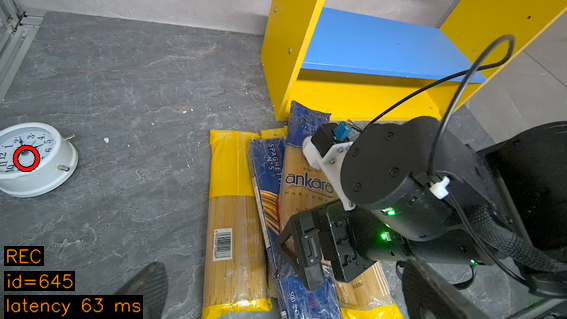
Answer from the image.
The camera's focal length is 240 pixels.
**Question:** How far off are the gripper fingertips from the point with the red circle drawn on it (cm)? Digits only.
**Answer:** 39.9

